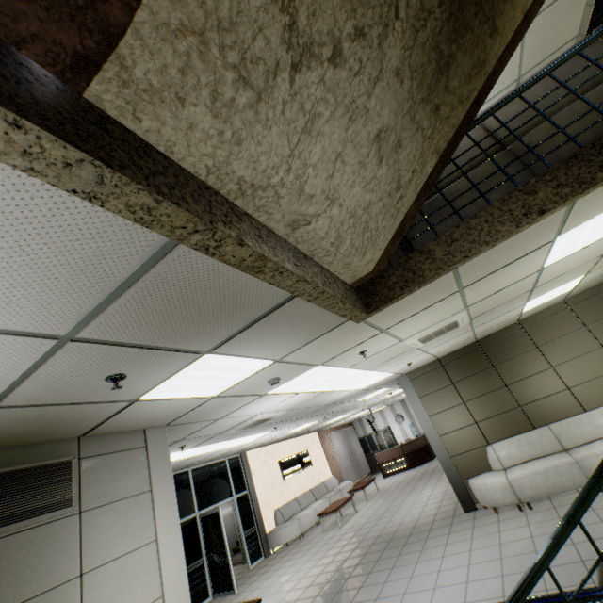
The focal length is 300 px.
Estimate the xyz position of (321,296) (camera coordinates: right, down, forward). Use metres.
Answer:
(0.14, -0.04, 2.13)

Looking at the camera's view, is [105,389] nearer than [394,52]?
No

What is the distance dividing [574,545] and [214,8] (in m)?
6.79

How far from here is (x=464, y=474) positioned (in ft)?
23.3

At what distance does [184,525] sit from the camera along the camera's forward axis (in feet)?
27.9

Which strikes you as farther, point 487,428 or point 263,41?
point 487,428

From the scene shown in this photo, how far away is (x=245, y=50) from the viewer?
114 centimetres

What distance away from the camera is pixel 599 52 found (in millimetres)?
2635

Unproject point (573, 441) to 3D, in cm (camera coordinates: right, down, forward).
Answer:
(549, 283, 609)

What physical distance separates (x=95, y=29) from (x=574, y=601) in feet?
12.2

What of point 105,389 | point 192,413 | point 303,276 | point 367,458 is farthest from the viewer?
point 367,458

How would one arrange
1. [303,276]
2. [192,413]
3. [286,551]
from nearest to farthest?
[303,276] → [192,413] → [286,551]

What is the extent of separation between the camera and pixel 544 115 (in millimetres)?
2652

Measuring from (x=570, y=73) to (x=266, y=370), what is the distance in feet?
13.5

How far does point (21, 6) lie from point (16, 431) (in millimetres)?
2990

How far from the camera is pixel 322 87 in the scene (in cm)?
146

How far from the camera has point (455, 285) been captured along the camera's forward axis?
3.27 meters

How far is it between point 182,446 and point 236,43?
625 cm

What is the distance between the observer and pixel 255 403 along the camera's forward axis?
484 cm

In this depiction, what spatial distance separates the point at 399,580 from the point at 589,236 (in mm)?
5986

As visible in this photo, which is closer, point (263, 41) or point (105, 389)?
point (263, 41)

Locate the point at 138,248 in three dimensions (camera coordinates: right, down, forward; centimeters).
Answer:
(-70, -23, 130)

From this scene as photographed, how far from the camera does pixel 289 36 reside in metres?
1.23
